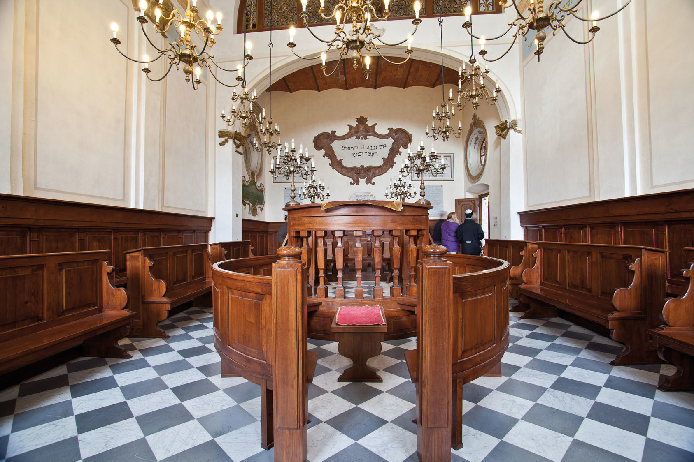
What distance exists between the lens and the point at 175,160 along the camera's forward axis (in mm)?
5902

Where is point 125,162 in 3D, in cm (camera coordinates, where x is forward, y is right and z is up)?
(472, -363, 113)

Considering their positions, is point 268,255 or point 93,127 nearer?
point 268,255

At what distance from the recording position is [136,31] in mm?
4930

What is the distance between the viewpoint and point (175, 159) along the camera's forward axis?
5.92m

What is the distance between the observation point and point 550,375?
94.9 inches

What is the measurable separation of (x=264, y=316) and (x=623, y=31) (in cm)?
618

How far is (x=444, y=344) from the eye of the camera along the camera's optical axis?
4.48ft

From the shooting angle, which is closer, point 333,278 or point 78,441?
point 78,441

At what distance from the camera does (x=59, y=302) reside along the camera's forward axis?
2.51 meters

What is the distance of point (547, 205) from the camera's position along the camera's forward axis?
597cm

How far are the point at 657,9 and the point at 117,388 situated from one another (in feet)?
23.6

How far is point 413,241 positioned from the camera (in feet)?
10.8

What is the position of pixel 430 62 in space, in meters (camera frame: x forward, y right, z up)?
(8.27, 2.39, 4.83)

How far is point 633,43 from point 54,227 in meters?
8.02

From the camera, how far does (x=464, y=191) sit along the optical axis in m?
10.8

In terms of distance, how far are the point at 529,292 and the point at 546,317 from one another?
0.51 metres

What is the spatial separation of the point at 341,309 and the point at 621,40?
5.59 m

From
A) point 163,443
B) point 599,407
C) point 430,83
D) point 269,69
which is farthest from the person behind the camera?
point 430,83

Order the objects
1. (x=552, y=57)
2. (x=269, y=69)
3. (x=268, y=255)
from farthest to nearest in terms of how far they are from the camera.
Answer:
(x=269, y=69), (x=552, y=57), (x=268, y=255)

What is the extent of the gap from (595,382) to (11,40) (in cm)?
649

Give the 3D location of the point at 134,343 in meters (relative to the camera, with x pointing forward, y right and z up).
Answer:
(3.21, -2.36, -1.25)

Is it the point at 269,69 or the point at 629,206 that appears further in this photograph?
the point at 269,69
